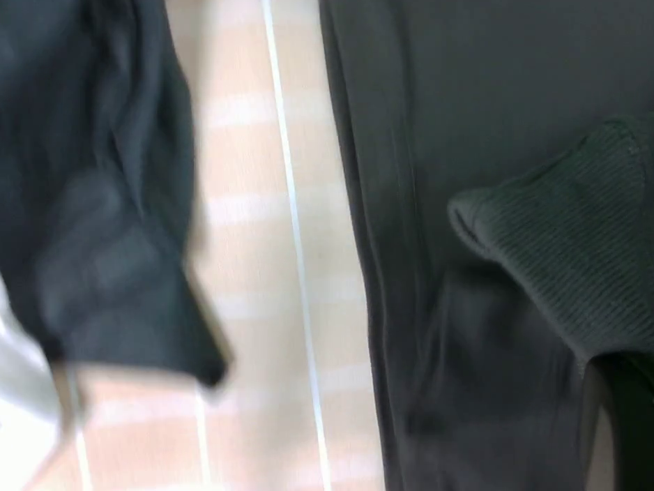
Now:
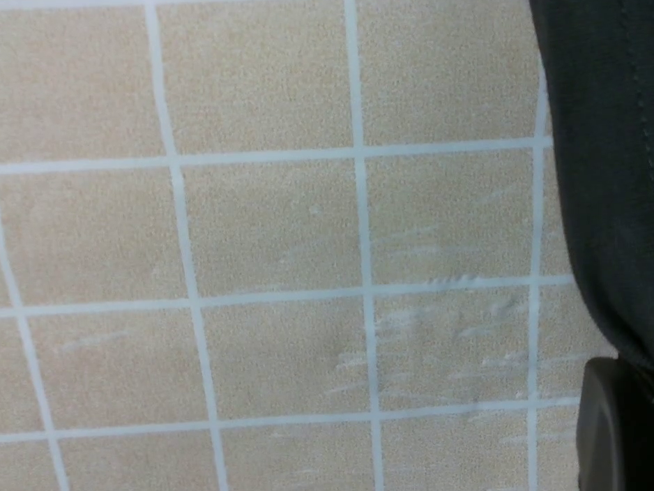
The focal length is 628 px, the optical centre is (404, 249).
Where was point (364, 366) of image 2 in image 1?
out of view
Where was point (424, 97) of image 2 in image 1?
out of view
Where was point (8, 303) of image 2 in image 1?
out of view
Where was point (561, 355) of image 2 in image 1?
out of view
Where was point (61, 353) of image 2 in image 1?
out of view
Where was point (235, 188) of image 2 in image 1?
out of view
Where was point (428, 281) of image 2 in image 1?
out of view
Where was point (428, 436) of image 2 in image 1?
out of view
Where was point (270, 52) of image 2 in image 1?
out of view
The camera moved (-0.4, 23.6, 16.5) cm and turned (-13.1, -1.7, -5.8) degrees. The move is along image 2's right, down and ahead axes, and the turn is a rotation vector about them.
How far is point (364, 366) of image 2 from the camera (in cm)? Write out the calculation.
In image 1: out of view, so can't triangulate
Depth by eye ≈ 18.5 cm
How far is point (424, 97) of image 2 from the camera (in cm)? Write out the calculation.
In image 1: out of view, so can't triangulate
Depth by eye ≈ 16.2 cm
